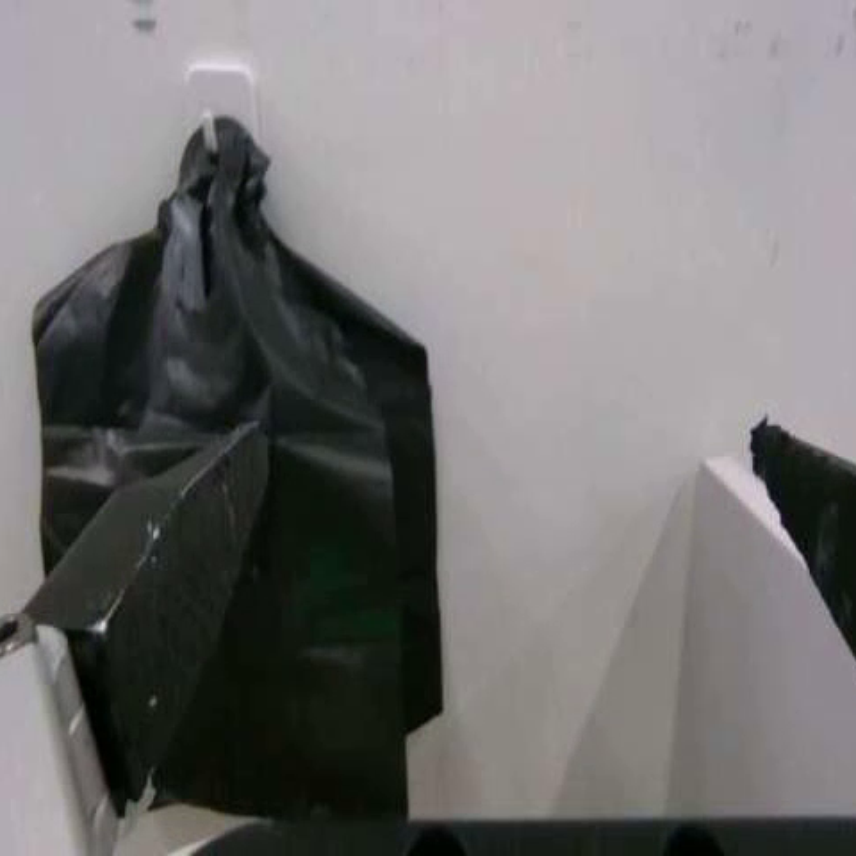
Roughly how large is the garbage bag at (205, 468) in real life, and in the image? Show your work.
Real span: about 29.7 cm
Opposite edges: (44, 474), (432, 461)
Apparent span = sqrt((432 - 44)^2 + (474 - 461)^2) = 388 px
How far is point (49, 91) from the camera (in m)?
0.416
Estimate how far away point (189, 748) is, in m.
0.471
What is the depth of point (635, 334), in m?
0.484
